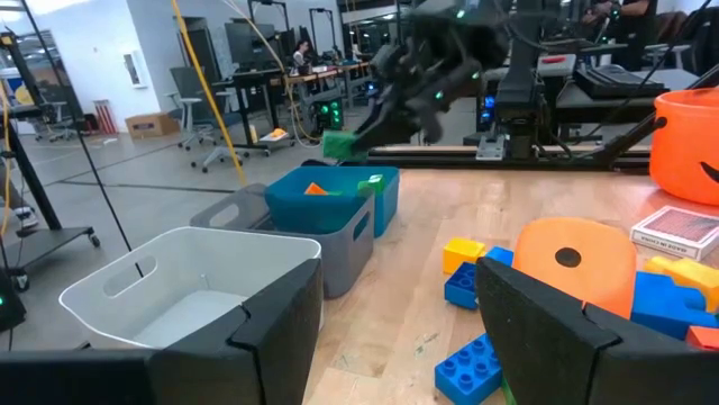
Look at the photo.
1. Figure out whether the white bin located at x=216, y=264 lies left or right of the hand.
left
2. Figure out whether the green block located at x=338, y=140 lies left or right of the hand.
left
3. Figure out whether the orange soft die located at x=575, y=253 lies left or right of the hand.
right
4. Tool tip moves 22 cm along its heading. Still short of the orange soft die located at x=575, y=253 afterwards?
no
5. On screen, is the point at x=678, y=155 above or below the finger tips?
above
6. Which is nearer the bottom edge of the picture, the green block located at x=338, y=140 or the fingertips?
the fingertips
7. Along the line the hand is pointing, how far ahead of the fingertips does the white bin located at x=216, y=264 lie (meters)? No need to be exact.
0.26 m
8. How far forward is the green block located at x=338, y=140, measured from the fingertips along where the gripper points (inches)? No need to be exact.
16 in
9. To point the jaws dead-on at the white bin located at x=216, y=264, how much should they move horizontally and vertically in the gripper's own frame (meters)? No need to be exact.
left by 0.17 m; down by 0.14 m
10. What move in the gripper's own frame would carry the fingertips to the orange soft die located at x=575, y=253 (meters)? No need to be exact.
right by 0.15 m; down by 0.07 m; forward by 0.14 m
